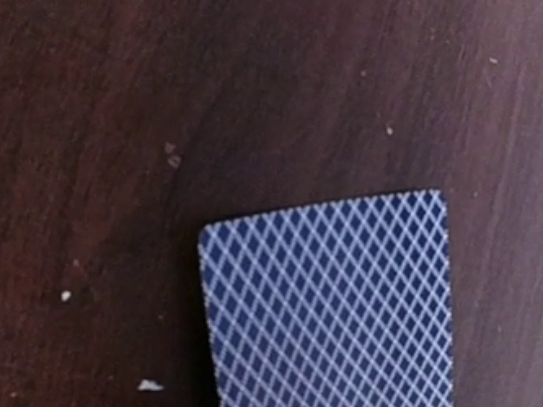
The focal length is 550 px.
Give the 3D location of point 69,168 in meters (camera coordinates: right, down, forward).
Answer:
(-0.032, -0.005, 0.083)

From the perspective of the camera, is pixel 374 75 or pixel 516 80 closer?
pixel 374 75

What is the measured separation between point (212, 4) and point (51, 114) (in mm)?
34

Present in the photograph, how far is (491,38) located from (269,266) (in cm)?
8.9

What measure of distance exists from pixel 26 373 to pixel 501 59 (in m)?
0.135

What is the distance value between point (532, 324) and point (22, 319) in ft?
0.466

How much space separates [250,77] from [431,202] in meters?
0.052

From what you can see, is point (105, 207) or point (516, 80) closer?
point (105, 207)

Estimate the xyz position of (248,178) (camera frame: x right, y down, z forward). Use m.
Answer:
(-0.004, -0.005, 0.100)

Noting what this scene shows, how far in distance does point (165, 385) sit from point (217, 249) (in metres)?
0.026

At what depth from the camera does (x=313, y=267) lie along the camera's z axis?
4.18 inches

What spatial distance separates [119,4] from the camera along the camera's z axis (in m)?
0.085

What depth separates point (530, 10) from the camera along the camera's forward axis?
14.7cm

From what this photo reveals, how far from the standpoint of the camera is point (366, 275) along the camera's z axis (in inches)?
4.46

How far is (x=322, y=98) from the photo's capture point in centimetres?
10.8

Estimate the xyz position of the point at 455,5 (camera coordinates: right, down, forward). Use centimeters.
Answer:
(4.5, -5.0, 12.8)

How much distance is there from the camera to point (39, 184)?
8.0cm

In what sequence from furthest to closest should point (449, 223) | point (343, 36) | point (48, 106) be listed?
point (449, 223)
point (343, 36)
point (48, 106)

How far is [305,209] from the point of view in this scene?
0.343ft

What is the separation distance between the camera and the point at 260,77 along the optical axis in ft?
0.329

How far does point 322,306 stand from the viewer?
0.353 feet

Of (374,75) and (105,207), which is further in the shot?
(374,75)

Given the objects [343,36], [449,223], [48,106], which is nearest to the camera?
[48,106]
